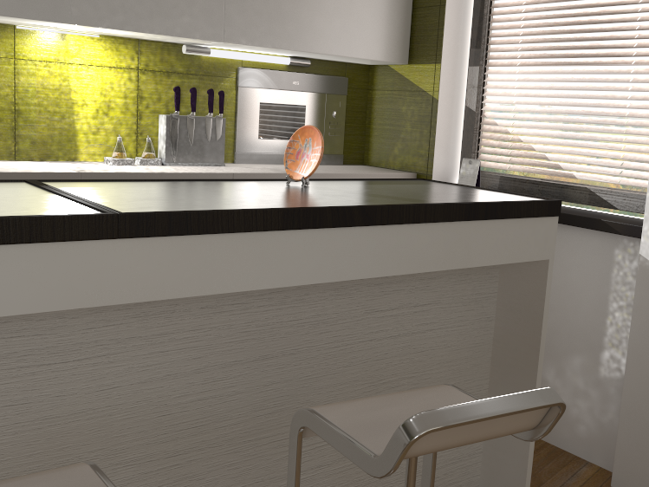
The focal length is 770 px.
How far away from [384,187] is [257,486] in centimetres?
103

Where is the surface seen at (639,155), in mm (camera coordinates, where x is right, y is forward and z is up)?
(1300, 3125, 363)

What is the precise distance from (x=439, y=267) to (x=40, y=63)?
6.51ft

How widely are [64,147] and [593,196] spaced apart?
2.27 m

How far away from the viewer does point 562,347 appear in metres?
3.25

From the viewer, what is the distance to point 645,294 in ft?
9.17

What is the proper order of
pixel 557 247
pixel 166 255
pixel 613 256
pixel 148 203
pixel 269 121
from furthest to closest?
pixel 269 121
pixel 557 247
pixel 613 256
pixel 148 203
pixel 166 255

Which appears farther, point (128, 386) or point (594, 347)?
point (594, 347)

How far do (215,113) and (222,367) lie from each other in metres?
1.91

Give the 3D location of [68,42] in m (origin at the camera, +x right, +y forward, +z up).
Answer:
(-1.07, 3.26, 0.84)

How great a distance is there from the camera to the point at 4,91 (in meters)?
3.15

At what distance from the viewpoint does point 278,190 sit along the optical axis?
7.50 feet

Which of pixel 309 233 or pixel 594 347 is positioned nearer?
pixel 309 233

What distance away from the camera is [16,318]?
1734mm

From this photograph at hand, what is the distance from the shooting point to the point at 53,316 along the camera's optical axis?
1.78 meters

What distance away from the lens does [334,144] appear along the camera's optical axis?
4.13 m

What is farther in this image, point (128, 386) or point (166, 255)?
point (128, 386)

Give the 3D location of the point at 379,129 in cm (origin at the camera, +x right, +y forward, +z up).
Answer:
(30, 415, 62)

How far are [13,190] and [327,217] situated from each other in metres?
0.77

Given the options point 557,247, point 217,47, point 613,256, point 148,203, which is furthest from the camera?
point 217,47

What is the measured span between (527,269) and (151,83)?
1.91m

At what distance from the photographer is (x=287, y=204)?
77.5 inches

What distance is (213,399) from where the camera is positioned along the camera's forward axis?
2069mm
